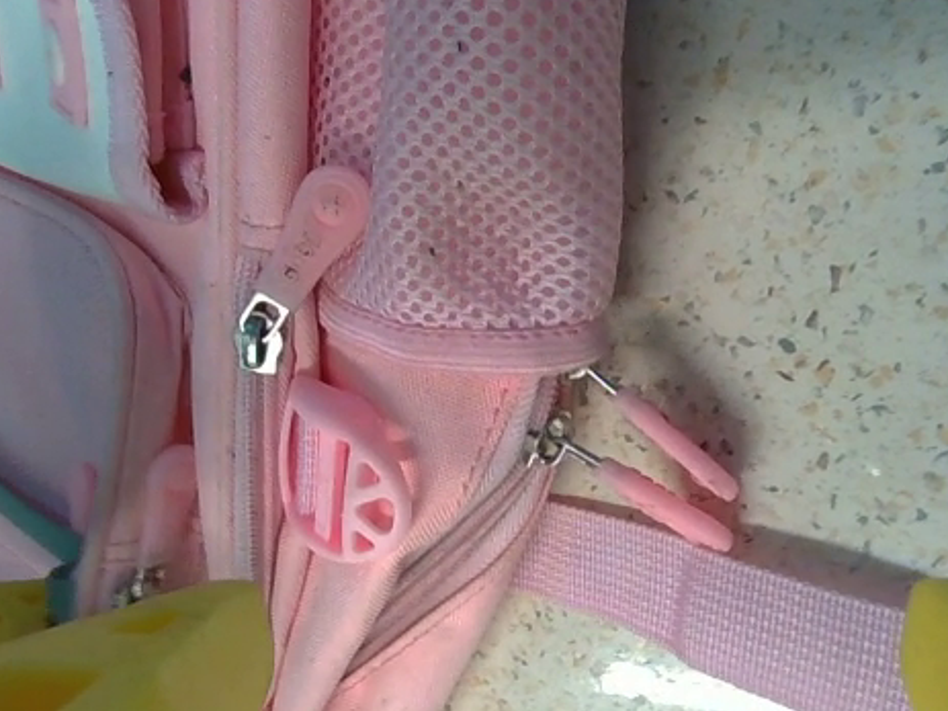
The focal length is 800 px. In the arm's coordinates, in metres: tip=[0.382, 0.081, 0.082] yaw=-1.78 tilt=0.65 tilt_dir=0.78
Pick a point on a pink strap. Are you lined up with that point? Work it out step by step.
Pink strap: pixel (774, 609)
Going straight down, the gripper lands at: (785, 462)
Error right in the picture ≈ -0.001 m
Error up in the picture ≈ -0.030 m
Picture right, in the arm's axes = (cos(yaw), sin(yaw)) = (cos(-1.78), sin(-1.78)) = (-0.208, -0.978)
Picture up, in the arm's axes = (-sin(yaw), cos(yaw)) = (0.978, -0.208)
Move = error right × picture right + error up × picture up = -0.001 × (-0.208, -0.978) + (-0.030) × (0.978, -0.208) = (-0.029, 0.007) m
New position = tip + move = (0.382, 0.081) + (-0.029, 0.007) = (0.353, 0.088) m
Distance to move = √((-0.029)² + 0.007²) = 0.030 m
Lined up (within 0.02 m)? 0.030 ≥ 0.02, so no
